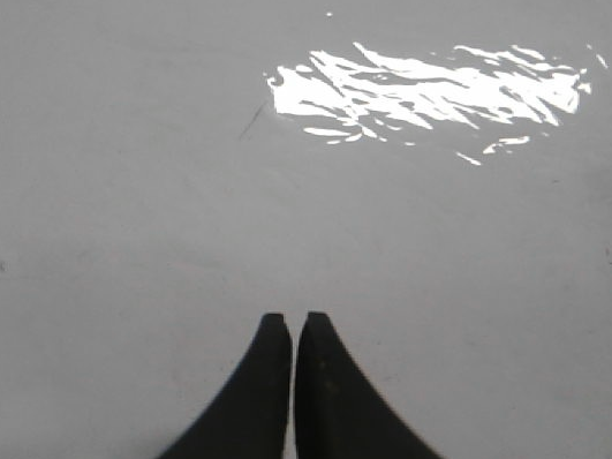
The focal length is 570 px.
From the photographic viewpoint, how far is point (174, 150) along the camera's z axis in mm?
181

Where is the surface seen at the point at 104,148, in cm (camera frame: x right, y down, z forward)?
(-6.4, -2.6, 17.9)

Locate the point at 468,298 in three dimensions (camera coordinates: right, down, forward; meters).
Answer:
(0.050, 0.021, 0.180)

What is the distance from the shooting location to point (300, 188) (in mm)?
183

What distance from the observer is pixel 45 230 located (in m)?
0.17

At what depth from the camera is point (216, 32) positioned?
19.0 centimetres

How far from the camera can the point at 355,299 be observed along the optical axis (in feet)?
0.58

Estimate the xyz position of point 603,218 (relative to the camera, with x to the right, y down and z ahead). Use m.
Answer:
(0.097, -0.004, 0.189)

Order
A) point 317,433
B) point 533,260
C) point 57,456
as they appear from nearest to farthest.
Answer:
point 317,433, point 57,456, point 533,260

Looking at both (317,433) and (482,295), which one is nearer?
(317,433)

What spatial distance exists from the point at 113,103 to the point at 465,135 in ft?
0.38

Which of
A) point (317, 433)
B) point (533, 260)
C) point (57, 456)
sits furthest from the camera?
point (533, 260)

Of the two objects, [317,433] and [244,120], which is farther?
[244,120]

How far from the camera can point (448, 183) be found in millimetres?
187

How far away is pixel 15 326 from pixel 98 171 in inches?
2.01

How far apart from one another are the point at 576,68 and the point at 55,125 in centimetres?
17.7

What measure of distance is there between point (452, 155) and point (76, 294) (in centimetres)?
12.6

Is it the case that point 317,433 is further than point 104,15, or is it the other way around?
point 104,15

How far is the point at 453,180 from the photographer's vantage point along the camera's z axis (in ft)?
0.61

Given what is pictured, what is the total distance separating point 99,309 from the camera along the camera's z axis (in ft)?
0.56

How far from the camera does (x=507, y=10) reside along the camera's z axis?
7.91 inches

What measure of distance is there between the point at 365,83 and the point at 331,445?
14.3 cm

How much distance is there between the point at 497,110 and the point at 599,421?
0.10 metres
